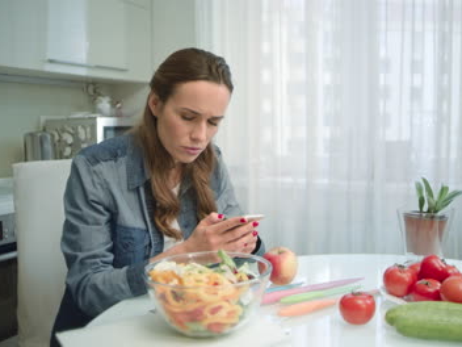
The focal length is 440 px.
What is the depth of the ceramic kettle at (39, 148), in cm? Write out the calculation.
Opposite edges: (23, 146), (54, 146)
Actual size ≈ 17.3 cm
Apparent size = 54 - 23 = 31 px
Distance = focal length · actual size / apparent size = 440 · 17.3 / 31 = 245.5 cm
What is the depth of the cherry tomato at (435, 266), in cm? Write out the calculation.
Opposite edges: (419, 268), (448, 268)
Actual size ≈ 6.2 cm
Apparent size = 448 - 419 = 29 px
Distance = focal length · actual size / apparent size = 440 · 6.2 / 29 = 94.1 cm
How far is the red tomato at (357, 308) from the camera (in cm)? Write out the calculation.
Opposite edges: (339, 308), (376, 308)
Actual size ≈ 7.0 cm
Apparent size = 376 - 339 = 37 px
Distance = focal length · actual size / apparent size = 440 · 7.0 / 37 = 83.2 cm
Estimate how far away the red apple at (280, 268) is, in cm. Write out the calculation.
Opposite edges: (280, 247), (280, 285)
Actual size ≈ 9.0 cm
Apparent size = 285 - 247 = 38 px
Distance = focal length · actual size / apparent size = 440 · 9.0 / 38 = 104.2 cm
